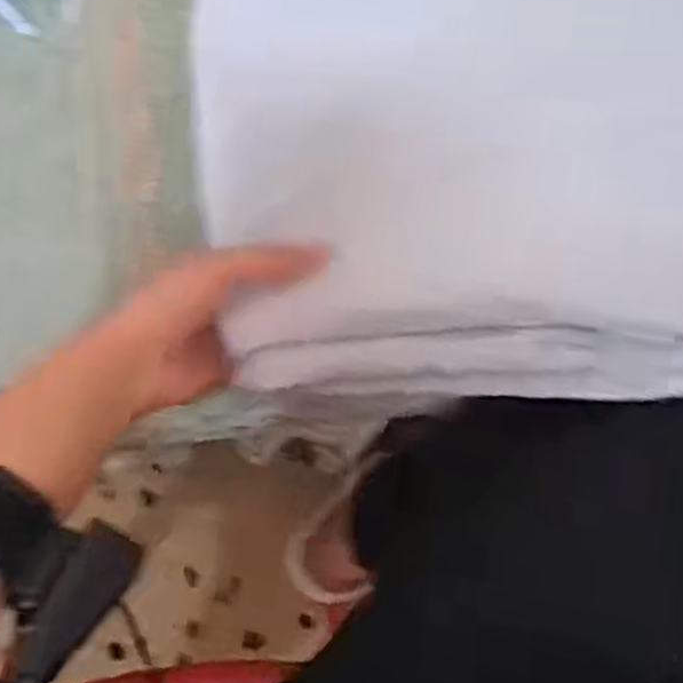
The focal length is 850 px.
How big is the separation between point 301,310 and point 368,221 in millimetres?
64

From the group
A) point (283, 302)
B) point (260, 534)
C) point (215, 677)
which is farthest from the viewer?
point (260, 534)

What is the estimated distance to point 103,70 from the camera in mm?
520

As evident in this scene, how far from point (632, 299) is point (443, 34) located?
17.1 cm

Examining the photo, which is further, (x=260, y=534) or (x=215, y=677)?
(x=260, y=534)

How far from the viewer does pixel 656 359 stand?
0.470m

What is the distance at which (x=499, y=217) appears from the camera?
0.480 m

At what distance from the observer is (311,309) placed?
0.462 metres

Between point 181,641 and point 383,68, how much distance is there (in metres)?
0.626

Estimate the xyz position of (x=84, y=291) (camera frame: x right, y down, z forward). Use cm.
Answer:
(-15.3, -3.0, 48.7)

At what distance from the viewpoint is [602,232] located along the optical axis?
1.590ft

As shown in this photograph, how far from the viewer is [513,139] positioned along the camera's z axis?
18.92 inches

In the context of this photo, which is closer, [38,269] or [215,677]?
[38,269]

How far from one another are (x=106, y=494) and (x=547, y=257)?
55.3cm

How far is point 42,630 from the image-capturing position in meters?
0.366

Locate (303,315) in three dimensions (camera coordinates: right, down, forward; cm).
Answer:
(-2.2, -1.5, 46.0)

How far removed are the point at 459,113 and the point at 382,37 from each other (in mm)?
60

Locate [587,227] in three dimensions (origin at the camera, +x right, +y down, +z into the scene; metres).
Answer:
(0.126, -0.064, 0.484)

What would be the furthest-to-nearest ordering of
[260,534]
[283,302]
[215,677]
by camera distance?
[260,534], [215,677], [283,302]

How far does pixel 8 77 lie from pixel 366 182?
240mm

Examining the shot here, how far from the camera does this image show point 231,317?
1.458 ft

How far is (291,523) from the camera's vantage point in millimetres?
897
